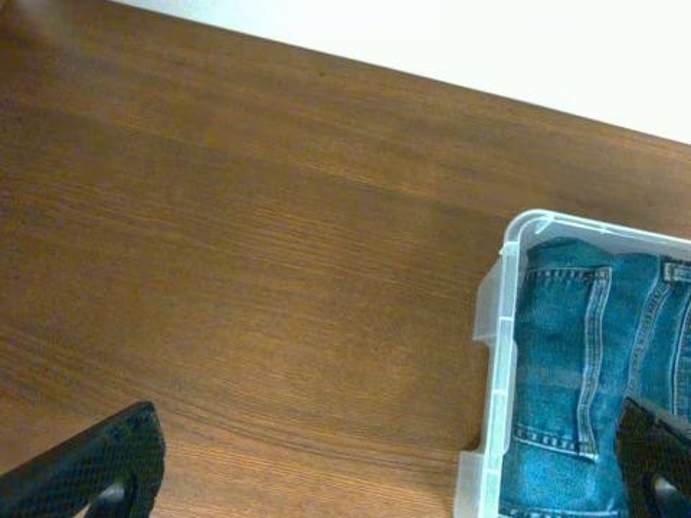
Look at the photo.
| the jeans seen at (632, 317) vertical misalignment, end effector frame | 0.13 m down. |
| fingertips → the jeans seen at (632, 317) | 0.32 m. |
